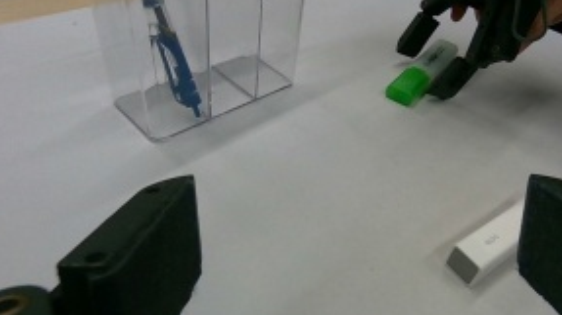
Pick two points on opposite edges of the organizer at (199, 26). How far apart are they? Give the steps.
Actual size ~ 13.3 cm
Endpoints: (103, 49), (303, 2)
Size in the image = sqrt((303 - 103)**2 + (49 - 2)**2) = 205 px
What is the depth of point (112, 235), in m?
0.07
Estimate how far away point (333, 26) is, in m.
0.44
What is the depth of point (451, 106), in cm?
36.4
